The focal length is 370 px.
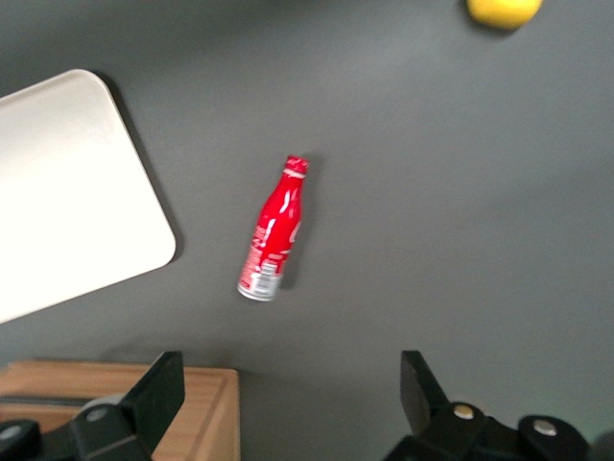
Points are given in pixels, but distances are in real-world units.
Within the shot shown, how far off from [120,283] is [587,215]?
25.18 inches

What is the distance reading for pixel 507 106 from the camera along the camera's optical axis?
45.7 cm

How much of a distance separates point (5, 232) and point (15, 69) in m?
0.21

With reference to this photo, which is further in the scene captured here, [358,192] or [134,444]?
[358,192]

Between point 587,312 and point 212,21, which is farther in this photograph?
point 587,312

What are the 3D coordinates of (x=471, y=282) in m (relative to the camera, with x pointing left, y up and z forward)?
(-0.220, -0.071, 0.506)

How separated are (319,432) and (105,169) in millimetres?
486

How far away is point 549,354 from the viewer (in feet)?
1.73

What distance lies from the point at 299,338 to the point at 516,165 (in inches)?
14.62

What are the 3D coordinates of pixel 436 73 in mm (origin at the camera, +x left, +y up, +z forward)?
(-154, 193, 451)

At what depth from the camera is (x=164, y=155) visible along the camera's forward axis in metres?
0.48

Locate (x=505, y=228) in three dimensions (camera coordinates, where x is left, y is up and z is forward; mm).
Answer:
(-258, 4, 490)

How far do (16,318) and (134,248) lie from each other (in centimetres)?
21.1

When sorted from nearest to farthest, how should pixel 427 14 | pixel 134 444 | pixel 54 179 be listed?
pixel 134 444
pixel 427 14
pixel 54 179

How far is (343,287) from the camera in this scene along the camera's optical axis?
1.685 ft

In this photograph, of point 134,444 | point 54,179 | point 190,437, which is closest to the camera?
point 134,444

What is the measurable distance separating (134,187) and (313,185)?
9.32 inches

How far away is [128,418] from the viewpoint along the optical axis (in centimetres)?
10.5

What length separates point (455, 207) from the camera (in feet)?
1.59

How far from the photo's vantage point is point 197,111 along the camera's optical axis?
0.47 m

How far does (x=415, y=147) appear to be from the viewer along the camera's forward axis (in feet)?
1.54

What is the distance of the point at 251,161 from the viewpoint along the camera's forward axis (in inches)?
19.05

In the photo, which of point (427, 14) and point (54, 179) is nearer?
point (427, 14)
